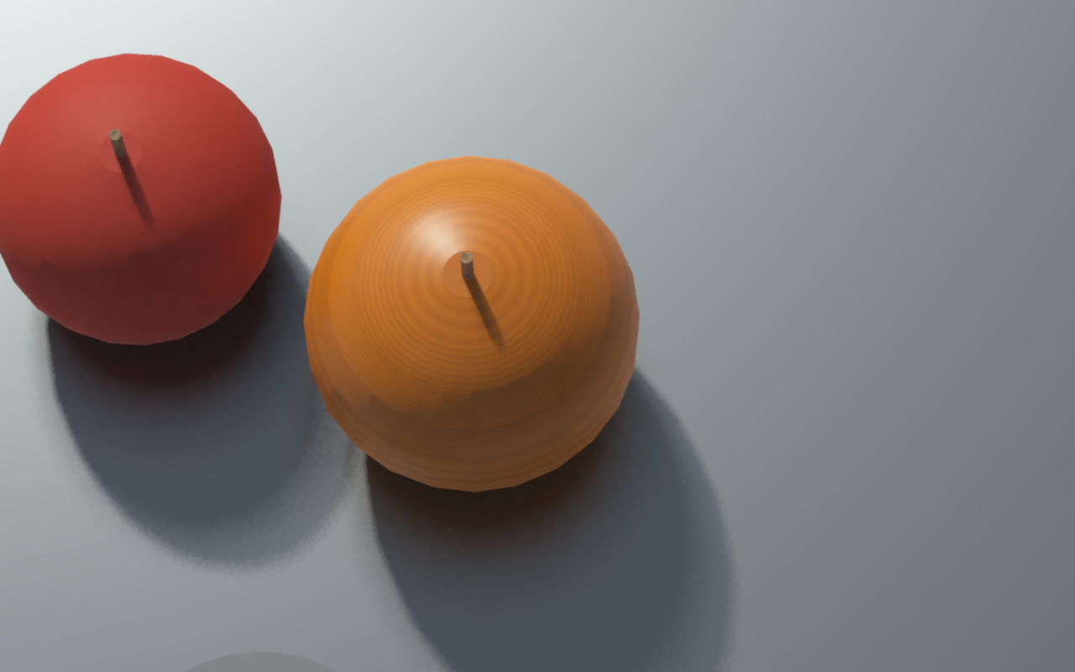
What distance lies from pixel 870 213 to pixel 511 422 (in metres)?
0.114

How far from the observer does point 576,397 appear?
2.688 feet

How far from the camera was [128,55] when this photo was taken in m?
0.850

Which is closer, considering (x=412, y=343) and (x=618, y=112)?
(x=412, y=343)

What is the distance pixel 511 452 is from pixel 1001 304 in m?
0.125

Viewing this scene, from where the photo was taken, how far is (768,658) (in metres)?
0.853

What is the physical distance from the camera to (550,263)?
2.675 ft

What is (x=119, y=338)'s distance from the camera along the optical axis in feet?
2.783

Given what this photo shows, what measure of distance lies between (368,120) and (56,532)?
0.380 ft

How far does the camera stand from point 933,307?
0.877 metres

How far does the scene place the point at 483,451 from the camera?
32.25 inches

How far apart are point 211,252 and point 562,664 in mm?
116

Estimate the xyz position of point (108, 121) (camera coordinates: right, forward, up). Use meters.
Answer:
(-0.089, 0.831, 0.045)

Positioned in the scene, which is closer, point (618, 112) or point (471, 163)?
point (471, 163)

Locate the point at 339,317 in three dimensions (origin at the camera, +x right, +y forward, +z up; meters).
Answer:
(-0.041, 0.820, 0.004)

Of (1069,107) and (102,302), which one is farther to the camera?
(1069,107)

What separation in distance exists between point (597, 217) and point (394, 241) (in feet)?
0.150

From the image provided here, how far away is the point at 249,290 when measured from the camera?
880mm

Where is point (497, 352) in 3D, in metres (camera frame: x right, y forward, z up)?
(-0.008, 0.809, -0.003)

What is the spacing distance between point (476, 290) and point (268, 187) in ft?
0.201

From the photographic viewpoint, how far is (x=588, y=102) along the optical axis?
35.14 inches
